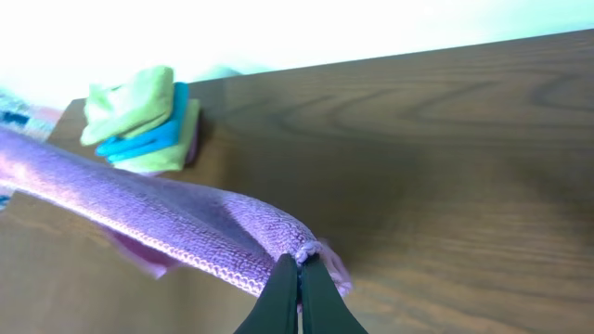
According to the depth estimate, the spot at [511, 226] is 11.3 inches from the camera.
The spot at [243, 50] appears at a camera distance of 21.9 inches.
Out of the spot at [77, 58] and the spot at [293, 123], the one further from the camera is the spot at [77, 58].
